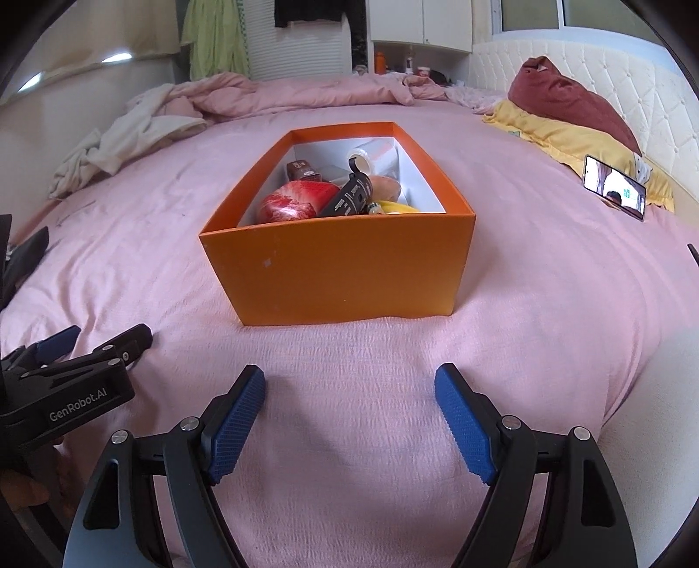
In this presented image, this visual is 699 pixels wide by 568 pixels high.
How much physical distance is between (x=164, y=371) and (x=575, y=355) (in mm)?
249

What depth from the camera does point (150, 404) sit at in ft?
0.371

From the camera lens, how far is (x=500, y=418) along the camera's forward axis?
67mm

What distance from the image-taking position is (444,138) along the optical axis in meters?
0.446

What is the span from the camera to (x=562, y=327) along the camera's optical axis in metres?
0.134

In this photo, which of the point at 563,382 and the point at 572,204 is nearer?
the point at 563,382

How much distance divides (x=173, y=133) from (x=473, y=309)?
3.645 ft

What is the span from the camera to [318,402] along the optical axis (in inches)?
4.61

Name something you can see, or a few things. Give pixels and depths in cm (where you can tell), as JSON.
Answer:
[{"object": "orange box", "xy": [341, 267], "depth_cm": 12.5}, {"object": "pink bed", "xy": [546, 306], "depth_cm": 14.6}, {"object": "yellow pillow", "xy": [568, 136]}, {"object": "brown packet", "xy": [304, 171], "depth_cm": 22.4}, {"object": "phone", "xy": [614, 188]}, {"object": "dark red cushion", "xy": [564, 101]}]

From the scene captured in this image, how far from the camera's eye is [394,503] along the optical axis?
0.083 meters

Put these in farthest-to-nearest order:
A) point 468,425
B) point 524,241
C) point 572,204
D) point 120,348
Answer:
1. point 572,204
2. point 524,241
3. point 120,348
4. point 468,425

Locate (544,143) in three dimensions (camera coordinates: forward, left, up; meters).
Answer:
(0.472, -0.504, 0.398)

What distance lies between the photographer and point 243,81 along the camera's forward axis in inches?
36.97

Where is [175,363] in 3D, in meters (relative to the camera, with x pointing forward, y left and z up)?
(0.132, 0.103, -0.039)

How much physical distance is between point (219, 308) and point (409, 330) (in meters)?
0.120

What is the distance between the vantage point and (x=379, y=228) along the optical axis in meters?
0.111

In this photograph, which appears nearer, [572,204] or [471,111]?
[572,204]
